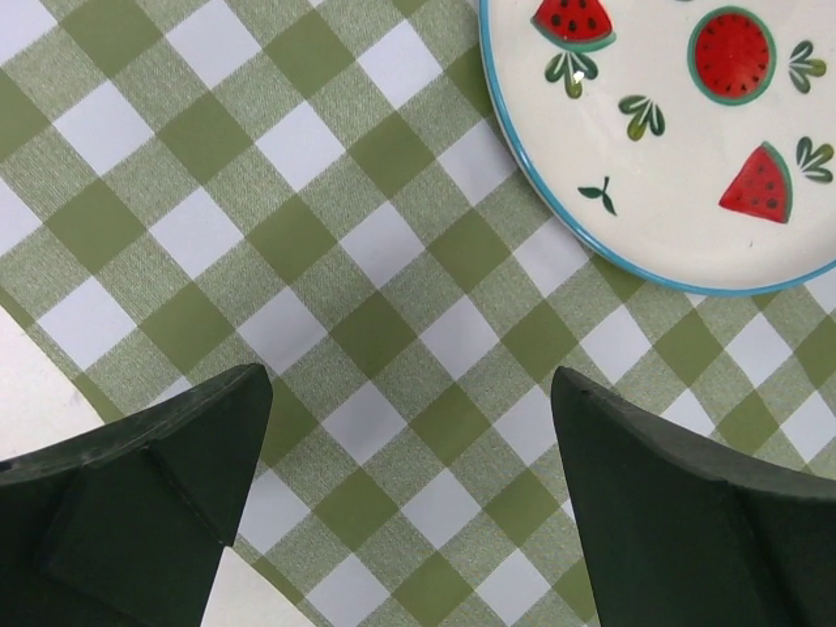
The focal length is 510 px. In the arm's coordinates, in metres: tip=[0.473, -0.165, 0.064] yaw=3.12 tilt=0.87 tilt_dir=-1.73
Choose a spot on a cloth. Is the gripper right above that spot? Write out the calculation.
Cloth: at (280, 183)
Where the gripper would land: (393, 356)
Offset right in the image ≈ -0.042 m
Offset up in the image ≈ 0.064 m
Image right, in the arm's axes = (cos(yaw), sin(yaw)) = (cos(3.12), sin(3.12)) = (-1.000, 0.022)
Image up, in the arm's axes = (-sin(yaw), cos(yaw)) = (-0.022, -1.000)
Move = offset right · image right + offset up · image up = -0.042 · (-1.000, 0.022) + 0.064 · (-0.022, -1.000) = (0.041, -0.065) m
Target = tip + move = (0.473, -0.165) + (0.041, -0.065) = (0.514, -0.230) m
Distance to move = √(0.041² + (-0.065)²) = 0.077 m
Lined up (within 0.02 m)? 0.077 ≥ 0.02, so no
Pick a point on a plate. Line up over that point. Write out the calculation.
Plate: at (669, 123)
Where the gripper would land: (393, 356)
Offset right in the image ≈ 0.111 m
Offset up in the image ≈ 0.094 m
Image right, in the arm's axes = (cos(yaw), sin(yaw)) = (cos(3.12), sin(3.12)) = (-1.000, 0.022)
Image up, in the arm's axes = (-sin(yaw), cos(yaw)) = (-0.022, -1.000)
Move = offset right · image right + offset up · image up = 0.111 · (-1.000, 0.022) + 0.094 · (-0.022, -1.000) = (-0.113, -0.092) m
Target = tip + move = (0.473, -0.165) + (-0.113, -0.092) = (0.360, -0.257) m
Distance to move = √((-0.113)² + (-0.092)²) = 0.146 m
Already lined up (within 0.02 m)? 0.146 ≥ 0.02, so no
